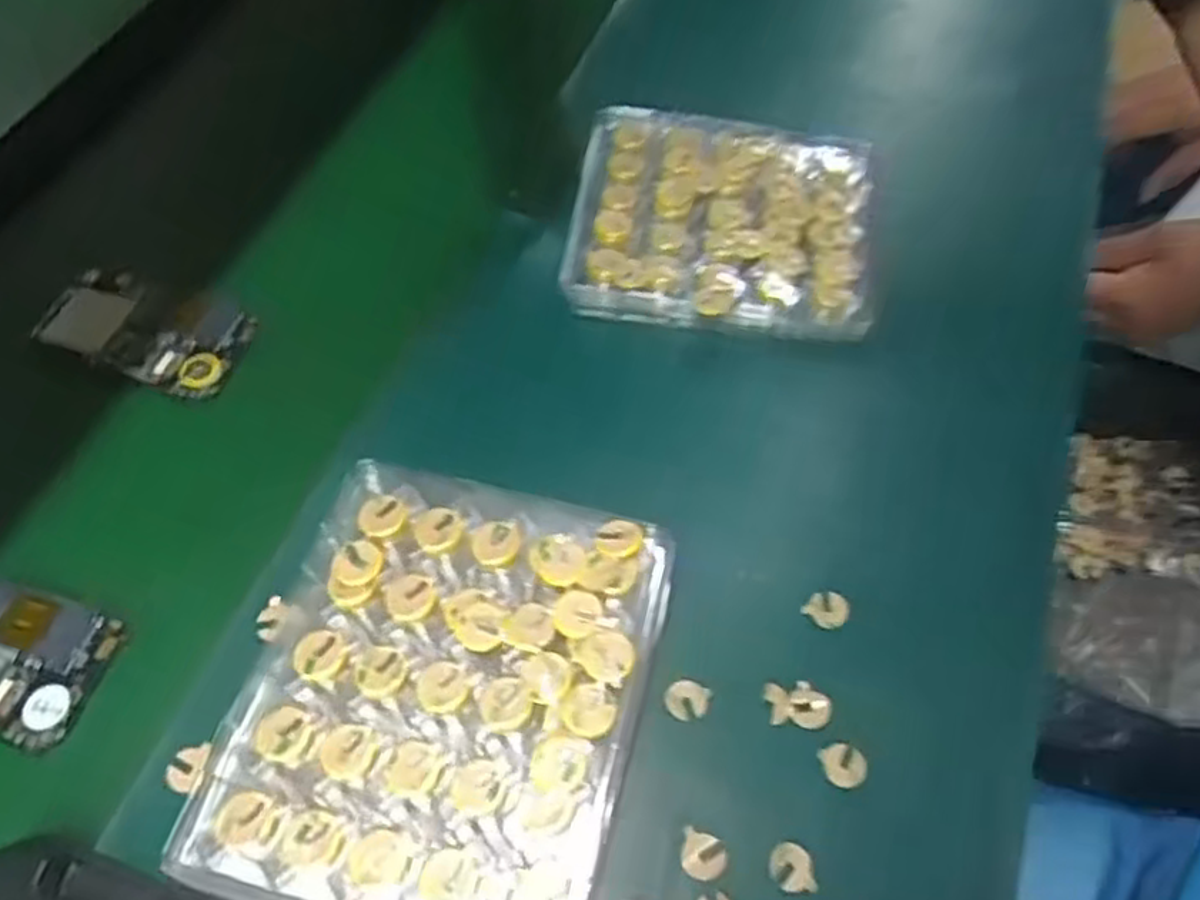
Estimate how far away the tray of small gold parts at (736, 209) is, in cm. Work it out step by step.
Edges: (569, 222), (870, 222)
Actual span ≈ 17.5 cm
Apparent span = 870 − 569 = 301 px
Focal length ≈ 920 px
Distance from the camera = focal length × actual span / apparent span = 920 × 17.5 / 301 = 53.5 cm
